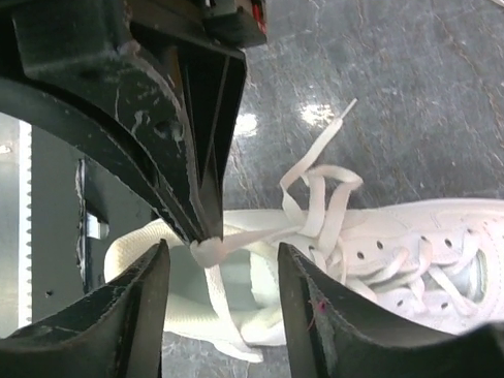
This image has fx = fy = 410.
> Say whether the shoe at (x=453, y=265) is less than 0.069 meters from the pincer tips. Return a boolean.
false
